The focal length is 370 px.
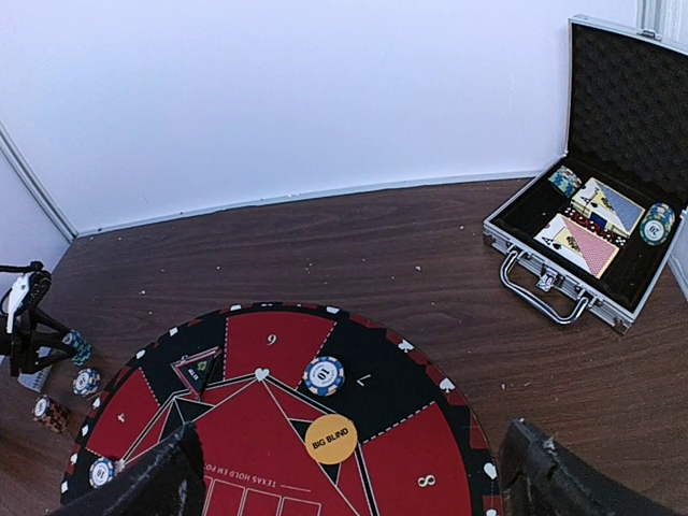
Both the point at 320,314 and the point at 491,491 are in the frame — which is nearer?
the point at 491,491

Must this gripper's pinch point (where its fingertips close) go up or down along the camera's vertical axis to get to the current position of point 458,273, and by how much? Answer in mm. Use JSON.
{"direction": "up", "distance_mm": 33}

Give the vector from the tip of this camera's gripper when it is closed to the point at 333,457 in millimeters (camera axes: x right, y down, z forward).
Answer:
(-15, 123, 195)

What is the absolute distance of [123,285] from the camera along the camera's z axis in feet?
1.74

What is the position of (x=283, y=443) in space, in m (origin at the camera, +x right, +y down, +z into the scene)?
(-0.062, 0.177, 0.307)

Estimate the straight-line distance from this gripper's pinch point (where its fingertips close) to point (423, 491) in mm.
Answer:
221

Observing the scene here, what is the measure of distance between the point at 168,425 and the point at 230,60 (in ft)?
1.56

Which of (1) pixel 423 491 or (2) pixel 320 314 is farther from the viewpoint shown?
(2) pixel 320 314

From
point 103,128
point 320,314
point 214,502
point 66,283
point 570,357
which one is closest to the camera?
point 214,502

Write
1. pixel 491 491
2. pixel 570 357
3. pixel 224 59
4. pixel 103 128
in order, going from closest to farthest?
pixel 491 491 → pixel 570 357 → pixel 224 59 → pixel 103 128

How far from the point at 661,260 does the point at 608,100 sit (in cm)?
20.9

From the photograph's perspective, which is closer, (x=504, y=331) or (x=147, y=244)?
(x=504, y=331)

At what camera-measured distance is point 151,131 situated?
53.5 centimetres

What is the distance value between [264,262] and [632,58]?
0.54 meters

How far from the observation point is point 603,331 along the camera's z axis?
0.31 meters

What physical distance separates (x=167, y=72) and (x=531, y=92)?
53.3cm

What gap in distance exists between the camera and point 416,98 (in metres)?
0.46

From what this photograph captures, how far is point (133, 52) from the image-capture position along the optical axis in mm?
433

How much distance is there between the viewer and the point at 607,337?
0.990 feet

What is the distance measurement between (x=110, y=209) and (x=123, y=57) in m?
0.36

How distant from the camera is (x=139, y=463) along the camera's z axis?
6.6cm

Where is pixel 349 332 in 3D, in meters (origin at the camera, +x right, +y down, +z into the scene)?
(0.001, 0.082, 0.380)

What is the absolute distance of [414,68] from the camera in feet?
1.42

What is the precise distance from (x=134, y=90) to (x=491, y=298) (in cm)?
60.2

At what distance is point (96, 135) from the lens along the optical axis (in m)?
0.55

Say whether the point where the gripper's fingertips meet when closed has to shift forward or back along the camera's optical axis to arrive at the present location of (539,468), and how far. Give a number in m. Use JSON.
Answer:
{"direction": "back", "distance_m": 0.021}

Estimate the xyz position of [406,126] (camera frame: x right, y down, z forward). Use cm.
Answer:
(8.2, -18.3, 49.5)
